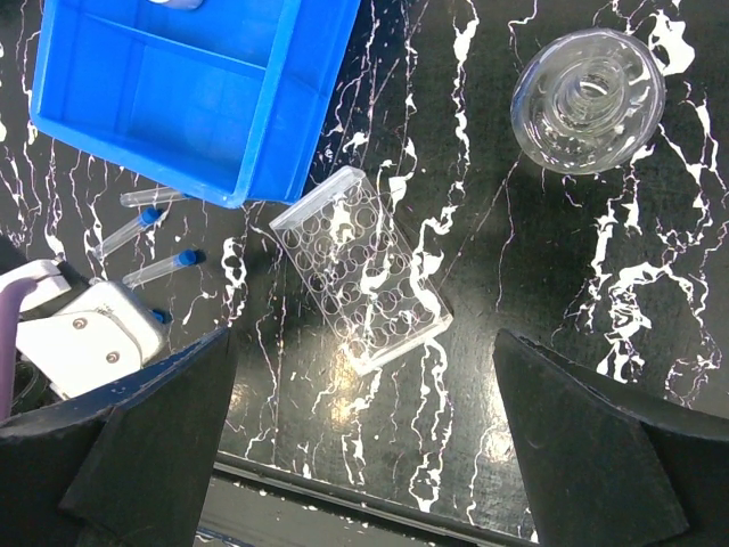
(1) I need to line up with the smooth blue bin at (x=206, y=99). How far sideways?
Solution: 134 mm left
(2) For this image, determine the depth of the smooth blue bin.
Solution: About 373 mm
